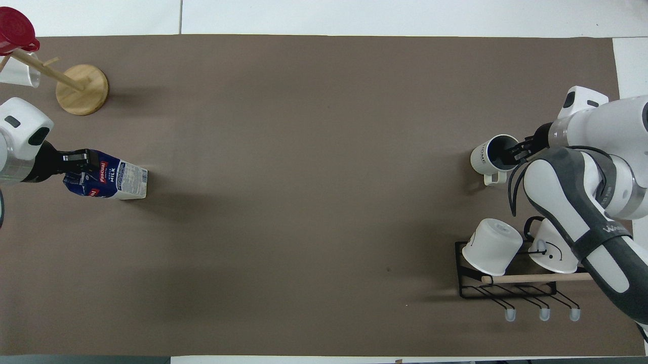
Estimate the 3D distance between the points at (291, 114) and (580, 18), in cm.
80.2
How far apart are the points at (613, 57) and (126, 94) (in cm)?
124.7
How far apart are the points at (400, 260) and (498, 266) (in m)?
0.219
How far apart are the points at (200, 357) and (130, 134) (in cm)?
57.2
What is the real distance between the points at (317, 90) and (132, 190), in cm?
49.7
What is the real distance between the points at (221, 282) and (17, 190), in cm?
55.2
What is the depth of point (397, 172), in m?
0.858
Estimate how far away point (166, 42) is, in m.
0.892
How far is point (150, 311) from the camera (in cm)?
81.4
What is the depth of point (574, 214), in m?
0.453
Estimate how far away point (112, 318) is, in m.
0.814
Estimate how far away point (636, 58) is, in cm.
88.5
